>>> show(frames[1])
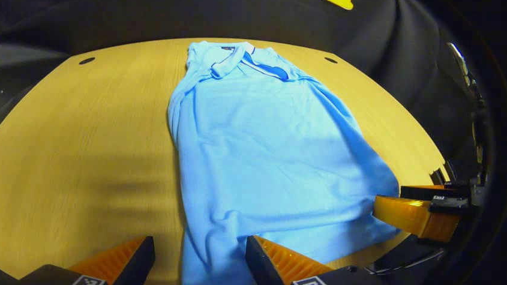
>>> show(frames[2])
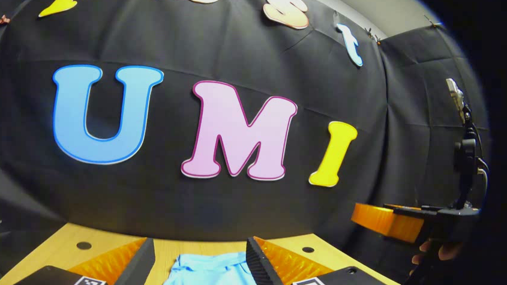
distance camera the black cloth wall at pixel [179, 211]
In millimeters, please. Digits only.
545

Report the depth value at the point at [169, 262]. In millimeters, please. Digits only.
437

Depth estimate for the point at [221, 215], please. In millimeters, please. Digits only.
601

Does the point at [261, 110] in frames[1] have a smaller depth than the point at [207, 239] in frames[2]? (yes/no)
yes

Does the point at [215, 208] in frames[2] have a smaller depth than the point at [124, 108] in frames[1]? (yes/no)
no

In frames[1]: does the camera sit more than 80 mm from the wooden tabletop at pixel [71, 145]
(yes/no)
yes

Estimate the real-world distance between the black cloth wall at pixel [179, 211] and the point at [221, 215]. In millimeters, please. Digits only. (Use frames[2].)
144

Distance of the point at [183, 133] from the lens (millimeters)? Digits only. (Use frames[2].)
497

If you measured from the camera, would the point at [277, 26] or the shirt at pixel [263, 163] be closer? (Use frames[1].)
shirt at pixel [263, 163]

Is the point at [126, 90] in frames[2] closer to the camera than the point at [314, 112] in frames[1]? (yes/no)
no

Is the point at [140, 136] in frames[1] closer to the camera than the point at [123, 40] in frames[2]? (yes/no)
yes

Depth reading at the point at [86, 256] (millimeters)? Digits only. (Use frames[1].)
88

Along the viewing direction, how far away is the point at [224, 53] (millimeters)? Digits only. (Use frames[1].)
449

